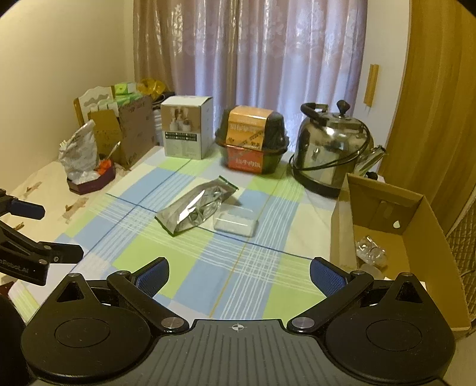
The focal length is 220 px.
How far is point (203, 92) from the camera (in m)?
1.53
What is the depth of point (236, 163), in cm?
63.6
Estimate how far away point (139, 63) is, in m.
1.55
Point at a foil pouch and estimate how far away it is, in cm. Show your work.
Position in the image: (196, 209)
Endpoints: (164, 228), (230, 183)
Apparent size = √((230 - 164)² + (228 - 183)²) = 80 px
Physical size ≈ 18.5 cm
Depth = focal length · physical size / apparent size = 220 · 18.5 / 80 = 50.9 cm
